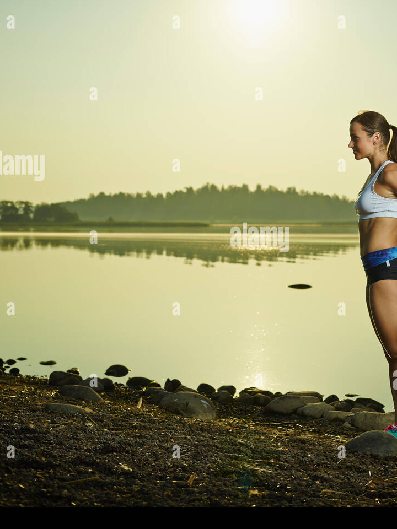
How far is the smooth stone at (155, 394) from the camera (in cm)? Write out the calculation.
Edges: (146, 388), (166, 396)
Real size ≈ 25.5 cm
Size in pixels = √((166 − 146)² + (396 − 388)²) = 22 px
Focal length ≈ 630 px
Depth = focal length × real size ÷ size in pixels = 630 × 25.5 ÷ 22 = 730.2 cm
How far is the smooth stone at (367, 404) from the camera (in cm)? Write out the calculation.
Edges: (354, 401), (384, 407)
Real size ≈ 36.4 cm
Size in pixels = √((384 − 354)² + (407 − 401)²) = 31 px
Depth = focal length × real size ÷ size in pixels = 630 × 36.4 ÷ 31 = 739.7 cm
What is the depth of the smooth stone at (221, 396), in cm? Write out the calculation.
Edges: (210, 396), (233, 397)
Real size ≈ 27.8 cm
Size in pixels = √((233 − 210)² + (397 − 396)²) = 23 px
Depth = focal length × real size ÷ size in pixels = 630 × 27.8 ÷ 23 = 761.5 cm
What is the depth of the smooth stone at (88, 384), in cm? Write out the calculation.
Edges: (82, 380), (104, 390)
Real size ≈ 30.9 cm
Size in pixels = √((104 − 82)² + (390 − 380)²) = 24 px
Depth = focal length × real size ÷ size in pixels = 630 × 30.9 ÷ 24 = 811.1 cm
